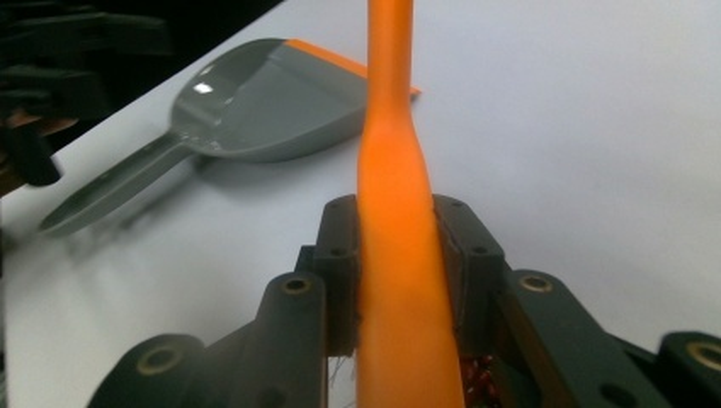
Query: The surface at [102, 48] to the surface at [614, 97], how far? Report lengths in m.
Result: Just about 0.326 meters.
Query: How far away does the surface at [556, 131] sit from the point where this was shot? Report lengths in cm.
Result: 20.9 centimeters or so.
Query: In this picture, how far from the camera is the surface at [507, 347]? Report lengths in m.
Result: That's 0.067 meters.
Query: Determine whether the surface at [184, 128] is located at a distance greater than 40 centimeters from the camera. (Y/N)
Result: N
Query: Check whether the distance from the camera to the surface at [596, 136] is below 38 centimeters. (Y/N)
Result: Y
